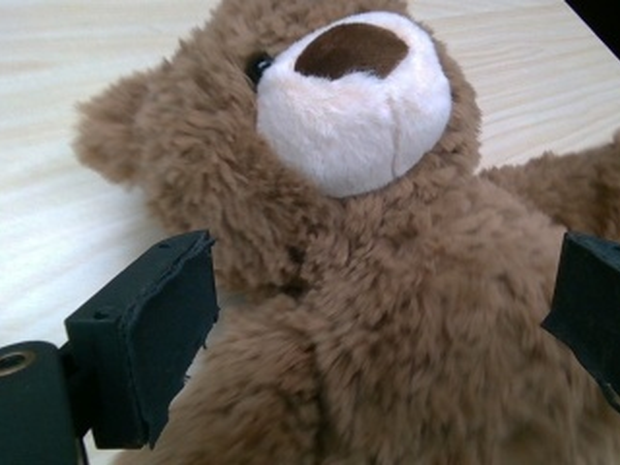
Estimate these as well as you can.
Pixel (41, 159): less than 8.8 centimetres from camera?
no
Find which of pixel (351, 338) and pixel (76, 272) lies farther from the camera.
pixel (76, 272)
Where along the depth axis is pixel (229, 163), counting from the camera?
16.0 centimetres
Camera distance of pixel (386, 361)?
13.8 centimetres
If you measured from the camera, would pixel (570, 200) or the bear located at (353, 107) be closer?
the bear located at (353, 107)
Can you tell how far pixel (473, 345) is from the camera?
13.2 centimetres
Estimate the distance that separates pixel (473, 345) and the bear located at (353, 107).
9.1 centimetres
